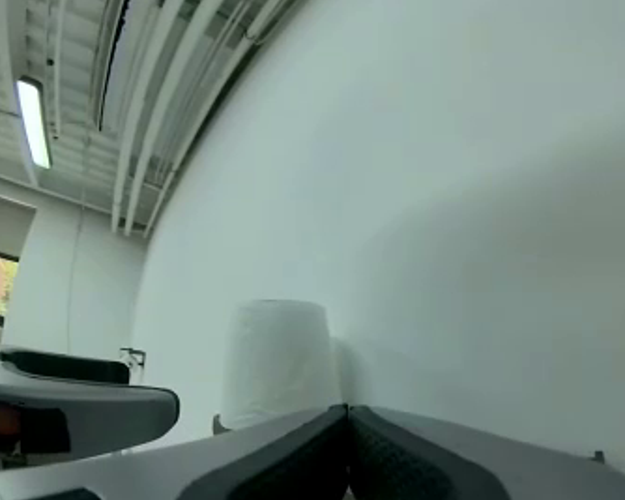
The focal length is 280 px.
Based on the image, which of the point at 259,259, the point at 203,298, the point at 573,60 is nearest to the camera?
the point at 573,60

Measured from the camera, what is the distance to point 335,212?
34.9 centimetres

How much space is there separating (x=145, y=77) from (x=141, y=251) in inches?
114.84

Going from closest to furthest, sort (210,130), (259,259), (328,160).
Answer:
(328,160) < (259,259) < (210,130)

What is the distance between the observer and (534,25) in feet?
0.588

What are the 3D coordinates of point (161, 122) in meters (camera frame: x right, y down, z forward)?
(-1.111, -0.926, 1.895)

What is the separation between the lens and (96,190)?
3.464 metres

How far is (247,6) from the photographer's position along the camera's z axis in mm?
1209

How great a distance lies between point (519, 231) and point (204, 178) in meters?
1.318

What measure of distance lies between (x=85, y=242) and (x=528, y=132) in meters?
4.668

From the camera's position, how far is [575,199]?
13.6 centimetres

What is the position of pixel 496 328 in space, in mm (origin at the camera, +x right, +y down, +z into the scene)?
(121, 52, 160)

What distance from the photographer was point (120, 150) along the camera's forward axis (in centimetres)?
215.1

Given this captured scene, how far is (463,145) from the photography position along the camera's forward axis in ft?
0.723

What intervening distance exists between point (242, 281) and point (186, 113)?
187.5 cm

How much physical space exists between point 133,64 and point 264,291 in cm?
197.6

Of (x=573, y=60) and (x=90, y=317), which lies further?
(x=90, y=317)

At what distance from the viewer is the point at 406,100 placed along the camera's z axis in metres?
0.299

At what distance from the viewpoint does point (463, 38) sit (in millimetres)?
251

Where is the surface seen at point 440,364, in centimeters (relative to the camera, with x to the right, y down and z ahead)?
(9.3, 8.4, 18.5)

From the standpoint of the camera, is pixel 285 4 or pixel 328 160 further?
pixel 285 4

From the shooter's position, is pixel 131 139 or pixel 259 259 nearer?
pixel 259 259

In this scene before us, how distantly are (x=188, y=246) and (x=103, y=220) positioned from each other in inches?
141.47
